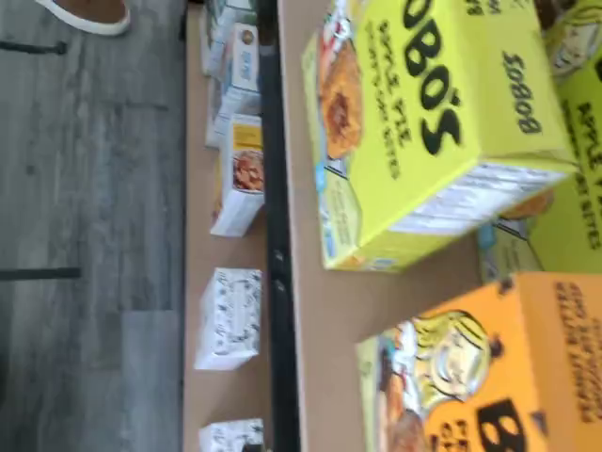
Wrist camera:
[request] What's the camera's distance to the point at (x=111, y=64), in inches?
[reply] The camera is 46.1 in from the point at (x=111, y=64).
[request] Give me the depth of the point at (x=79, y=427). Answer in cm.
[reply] I'd estimate 91.9 cm.
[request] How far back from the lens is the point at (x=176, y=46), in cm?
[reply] Around 122.6 cm.
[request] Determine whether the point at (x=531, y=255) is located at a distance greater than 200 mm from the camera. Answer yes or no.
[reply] Yes
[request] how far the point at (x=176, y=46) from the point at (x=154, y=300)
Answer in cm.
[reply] 56.1 cm or so.
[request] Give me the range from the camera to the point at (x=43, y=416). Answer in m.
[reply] Its depth is about 0.910 m.
